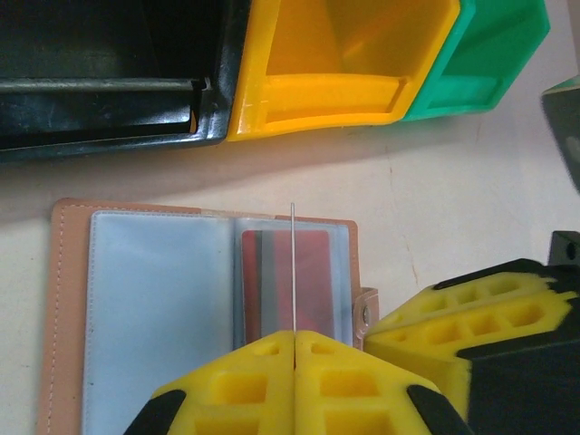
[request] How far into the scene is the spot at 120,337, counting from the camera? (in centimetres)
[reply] 14.1 cm, roughly.
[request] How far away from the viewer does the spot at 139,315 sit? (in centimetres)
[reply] Close to 14.5 cm.
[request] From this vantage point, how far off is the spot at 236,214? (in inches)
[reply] The camera is 7.0 in from the spot at 236,214.
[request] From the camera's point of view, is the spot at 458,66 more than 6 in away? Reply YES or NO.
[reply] YES
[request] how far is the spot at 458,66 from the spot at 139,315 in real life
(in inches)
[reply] 11.7 in
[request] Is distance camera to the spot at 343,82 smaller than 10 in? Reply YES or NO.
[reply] YES
